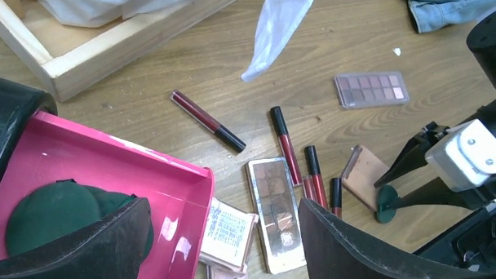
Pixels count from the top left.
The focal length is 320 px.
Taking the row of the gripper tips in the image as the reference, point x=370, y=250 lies below it.
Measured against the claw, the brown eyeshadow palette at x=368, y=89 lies right.
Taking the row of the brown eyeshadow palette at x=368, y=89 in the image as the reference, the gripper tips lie below it.
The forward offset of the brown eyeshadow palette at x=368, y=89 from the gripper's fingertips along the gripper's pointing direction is 31.1 cm.
